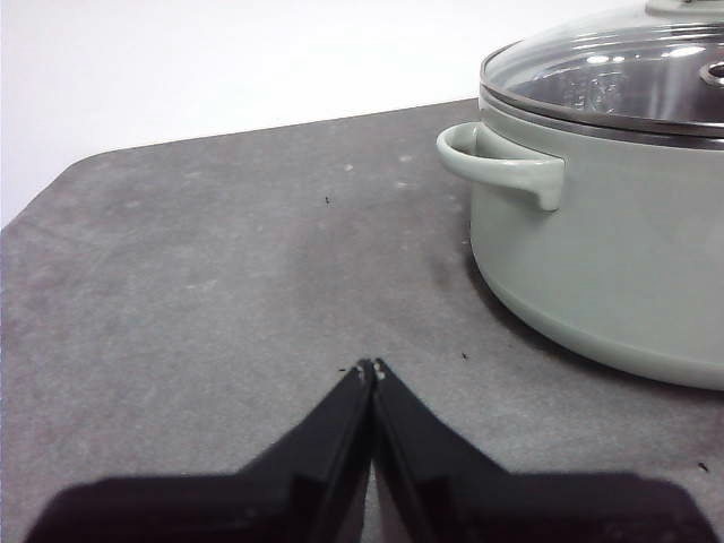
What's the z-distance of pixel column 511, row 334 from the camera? Pixel column 511, row 334 sits about 31.6 cm away.
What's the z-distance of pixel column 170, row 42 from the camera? Pixel column 170, row 42 sits about 67.1 cm away.
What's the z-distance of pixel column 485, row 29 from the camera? Pixel column 485, row 29 sits about 72.9 cm away.
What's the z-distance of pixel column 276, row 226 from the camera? Pixel column 276, row 226 sits about 47.7 cm away.
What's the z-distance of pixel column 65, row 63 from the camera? Pixel column 65, row 63 sits about 66.4 cm away.
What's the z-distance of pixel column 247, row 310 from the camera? Pixel column 247, row 310 sits about 36.9 cm away.
